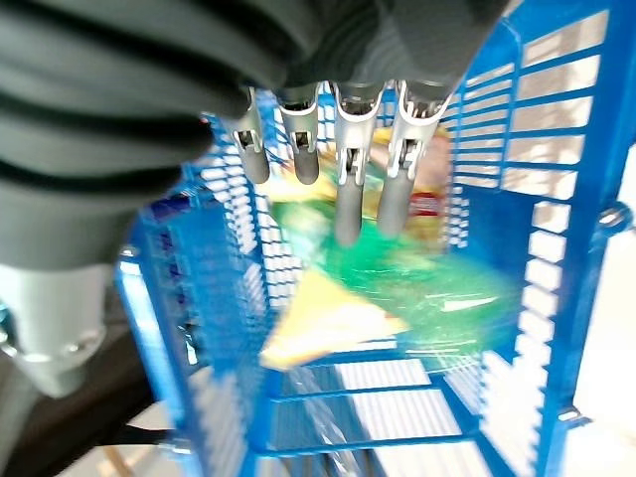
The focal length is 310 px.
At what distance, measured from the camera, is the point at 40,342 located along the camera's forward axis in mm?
110

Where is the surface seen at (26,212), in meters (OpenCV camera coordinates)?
(-0.067, -0.010, 0.076)

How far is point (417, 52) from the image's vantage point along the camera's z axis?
6.4 cm

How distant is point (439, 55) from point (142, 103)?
0.06 m

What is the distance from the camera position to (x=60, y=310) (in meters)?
0.11

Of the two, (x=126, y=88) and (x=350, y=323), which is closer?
(x=126, y=88)

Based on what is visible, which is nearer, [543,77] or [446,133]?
[543,77]

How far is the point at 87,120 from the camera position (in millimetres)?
63

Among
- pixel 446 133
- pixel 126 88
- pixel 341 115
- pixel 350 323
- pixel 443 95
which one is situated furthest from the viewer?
pixel 446 133

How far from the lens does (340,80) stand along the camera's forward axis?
0.07 metres

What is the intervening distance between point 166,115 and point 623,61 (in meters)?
0.20

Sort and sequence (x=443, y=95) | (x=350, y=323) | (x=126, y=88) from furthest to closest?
1. (x=350, y=323)
2. (x=443, y=95)
3. (x=126, y=88)

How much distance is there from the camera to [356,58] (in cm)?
6.4

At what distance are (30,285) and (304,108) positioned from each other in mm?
109

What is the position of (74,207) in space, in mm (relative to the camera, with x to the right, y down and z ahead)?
(-57, -12, 78)

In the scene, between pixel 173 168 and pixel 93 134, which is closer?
pixel 93 134

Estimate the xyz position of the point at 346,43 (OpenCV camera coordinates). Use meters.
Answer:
(0.008, -0.041, 0.061)

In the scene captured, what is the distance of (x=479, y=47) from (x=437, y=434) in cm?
35.2

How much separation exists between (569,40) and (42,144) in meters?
0.27

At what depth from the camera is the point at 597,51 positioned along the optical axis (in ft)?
0.51

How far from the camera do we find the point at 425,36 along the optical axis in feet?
0.20

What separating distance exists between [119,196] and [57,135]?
21 millimetres

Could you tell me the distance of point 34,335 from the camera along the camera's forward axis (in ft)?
0.35
